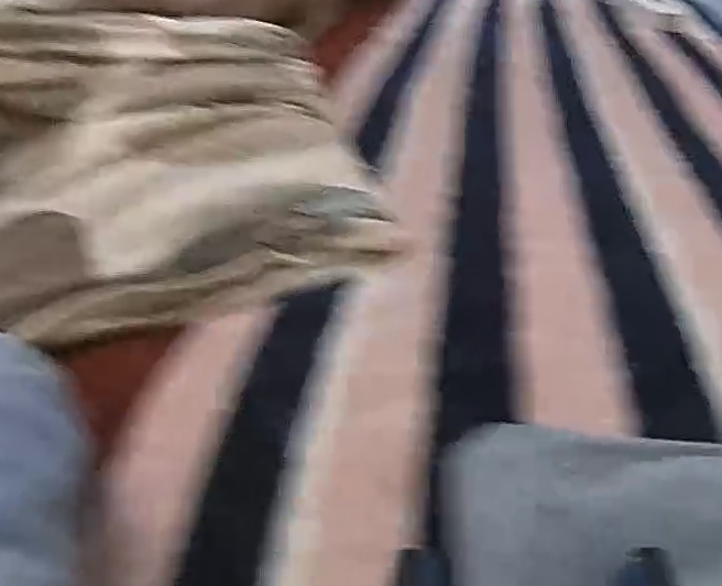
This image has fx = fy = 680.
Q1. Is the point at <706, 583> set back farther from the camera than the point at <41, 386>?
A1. No

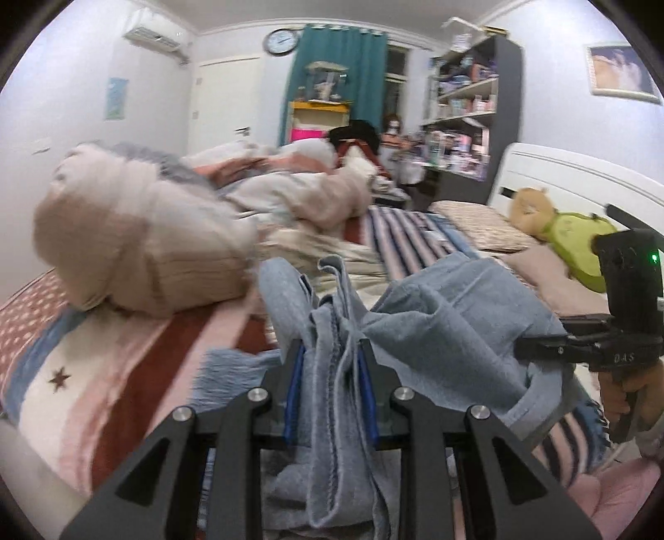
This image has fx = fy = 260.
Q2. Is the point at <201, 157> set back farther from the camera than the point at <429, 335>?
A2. Yes

